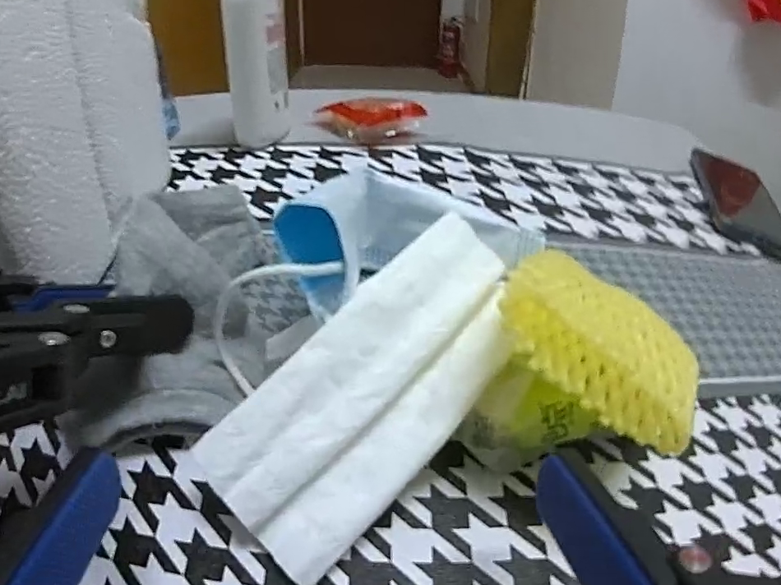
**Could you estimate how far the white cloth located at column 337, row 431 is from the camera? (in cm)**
13.9 centimeters

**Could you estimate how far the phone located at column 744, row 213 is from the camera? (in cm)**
27.8 centimeters

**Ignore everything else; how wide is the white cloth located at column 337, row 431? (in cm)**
4.9 centimeters

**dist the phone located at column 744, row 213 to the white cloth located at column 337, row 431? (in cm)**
35.8 centimeters

